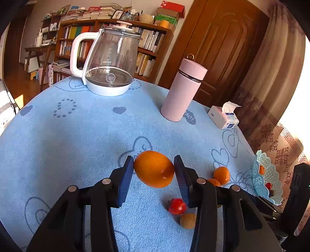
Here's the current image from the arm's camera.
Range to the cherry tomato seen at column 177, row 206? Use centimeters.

approx. 13.5 centimeters

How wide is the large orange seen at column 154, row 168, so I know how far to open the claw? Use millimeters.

approx. 42 millimeters

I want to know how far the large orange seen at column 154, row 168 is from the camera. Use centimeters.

approx. 10.6 centimeters

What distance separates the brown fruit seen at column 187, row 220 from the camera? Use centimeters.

approx. 12.2 centimeters

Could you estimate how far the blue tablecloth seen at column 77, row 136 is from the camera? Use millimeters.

approx. 177 millimeters

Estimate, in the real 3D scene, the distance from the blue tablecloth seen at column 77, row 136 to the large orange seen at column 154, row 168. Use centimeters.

approx. 15.3 centimeters

